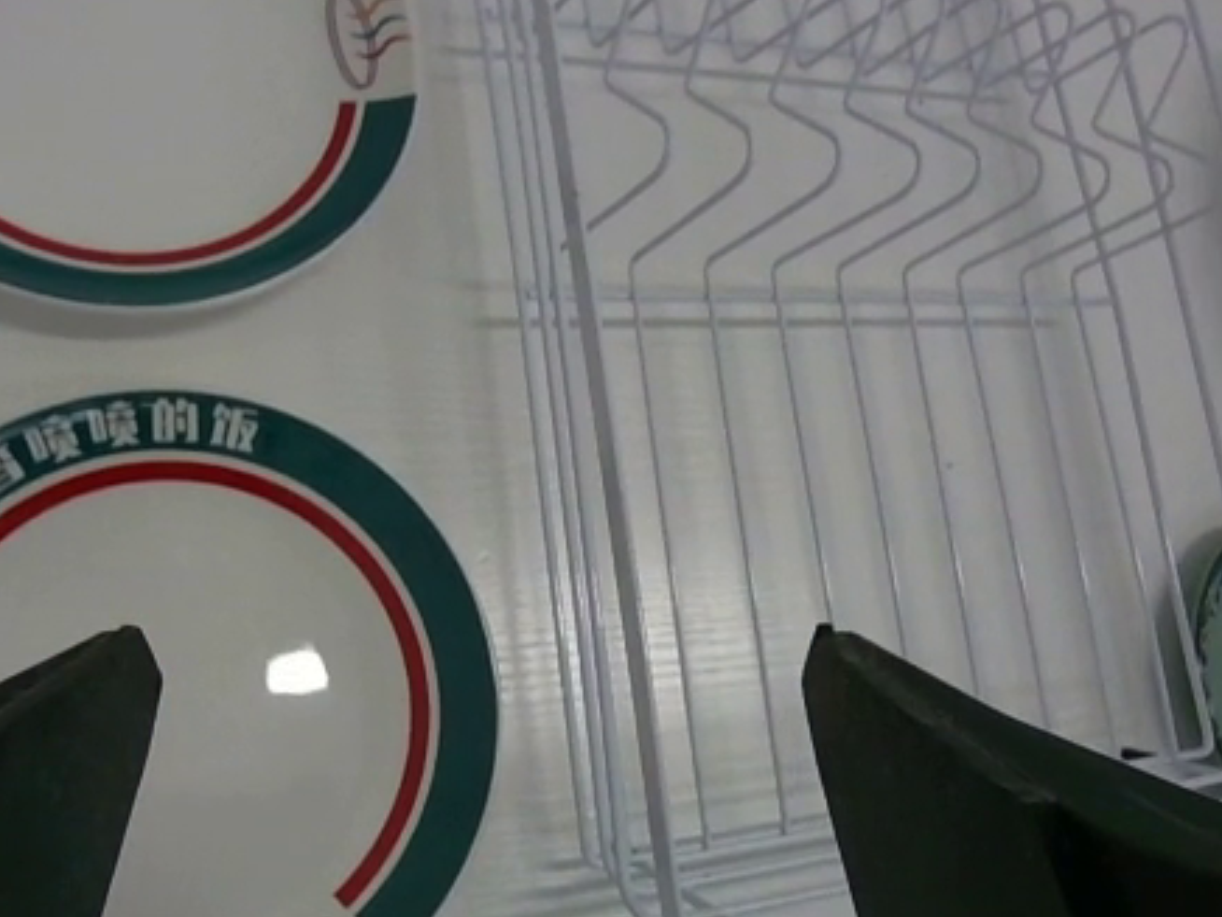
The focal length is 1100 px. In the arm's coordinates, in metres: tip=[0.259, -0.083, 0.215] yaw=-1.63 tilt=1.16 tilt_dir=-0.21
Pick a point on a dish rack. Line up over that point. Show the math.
Dish rack: pixel (889, 253)
Going straight down, the gripper lands at: (282, 748)
Gap right in the picture ≈ 0.244 m
Gap up in the picture ≈ 0.210 m
Picture right, in the arm's axes = (cos(yaw), sin(yaw)) = (cos(-1.63), sin(-1.63)) = (-0.059, -0.998)
Picture up, in the arm's axes = (-sin(yaw), cos(yaw)) = (0.998, -0.059)
Move = gap right × picture right + gap up × picture up = 0.244 × (-0.059, -0.998) + 0.210 × (0.998, -0.059) = (0.195, -0.256) m
Target = tip + move = (0.259, -0.083) + (0.195, -0.256) = (0.454, -0.339) m
Distance to move = √(0.195² + (-0.256)²) = 0.322 m
Lined up before the move (within 0.02 m)? 0.322 ≥ 0.02, so no
